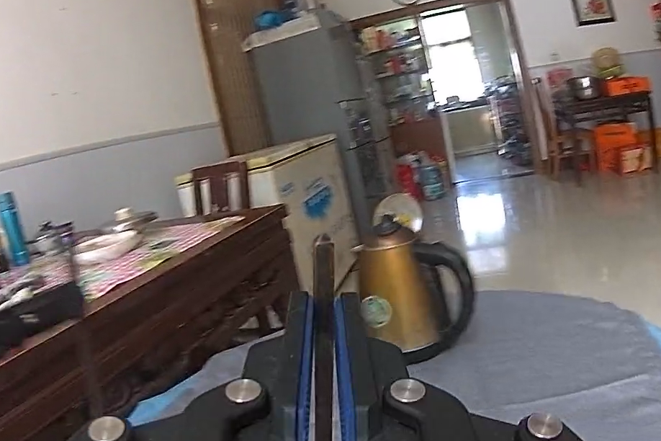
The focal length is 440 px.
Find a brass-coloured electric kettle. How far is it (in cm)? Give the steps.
Position in the image: (400, 286)
Edge pixels: (358, 250), (463, 331)
Size in pixels = sqrt((463 - 358)**2 + (331 - 250)**2) = 133 px
Physical size ~ 21.5 cm
Distance from the camera = focal length * physical size / size in pixels = 440 * 21.5 / 133 = 71.1 cm
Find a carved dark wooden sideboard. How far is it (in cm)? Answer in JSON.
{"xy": [160, 326], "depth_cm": 74.4}
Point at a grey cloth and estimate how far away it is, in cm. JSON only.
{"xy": [584, 361], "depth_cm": 52.6}
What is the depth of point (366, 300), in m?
0.69
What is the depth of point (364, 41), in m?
4.77
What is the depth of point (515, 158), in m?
4.84
